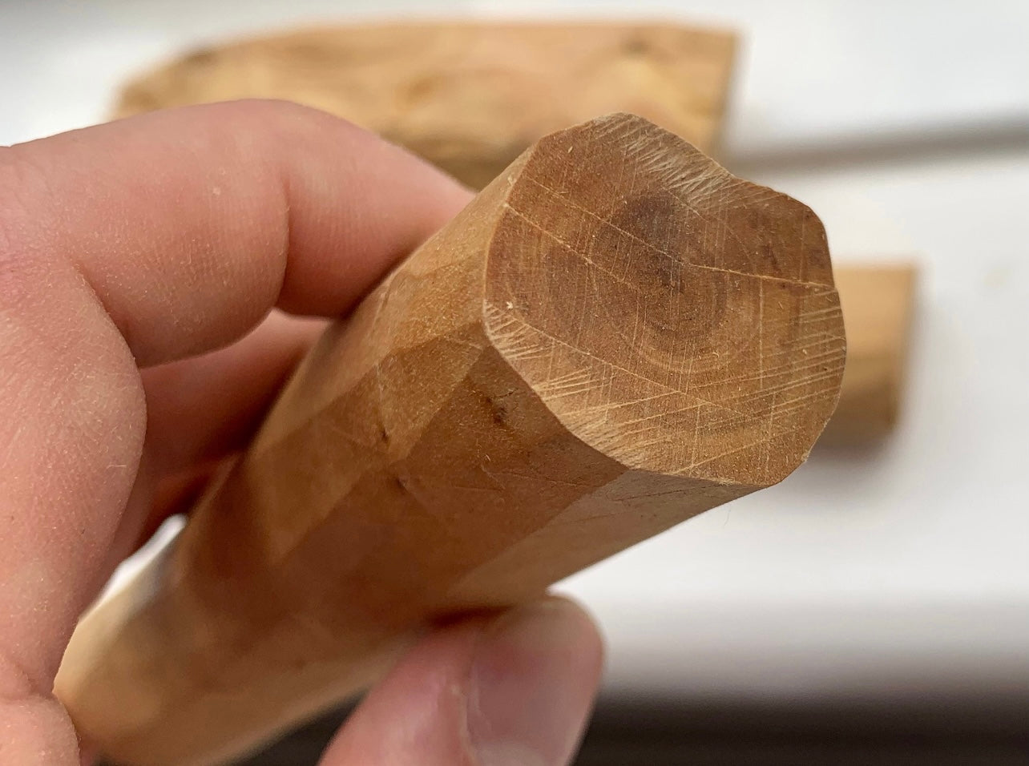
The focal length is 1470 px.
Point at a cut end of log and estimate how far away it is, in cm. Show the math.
Pixel: (663, 305)
Edge pixels: (518, 163), (812, 444)
Span in the image = √((812 - 518)² + (444 - 163)²) = 407 px
Physical span ≈ 2.9 cm
Depth = focal length · physical span / span in the image = 1470 · 2.9 / 407 = 10.5 cm
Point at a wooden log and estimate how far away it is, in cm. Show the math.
Pixel: (467, 82)
Edge pixels: (134, 82), (727, 82)
Span in the image = 727 - 134 = 593 px
Physical span ≈ 9.4 cm
Depth = focal length · physical span / span in the image = 1470 · 9.4 / 593 = 23.3 cm
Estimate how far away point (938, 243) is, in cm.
21.7
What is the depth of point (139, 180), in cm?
12.5
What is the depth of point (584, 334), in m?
0.101
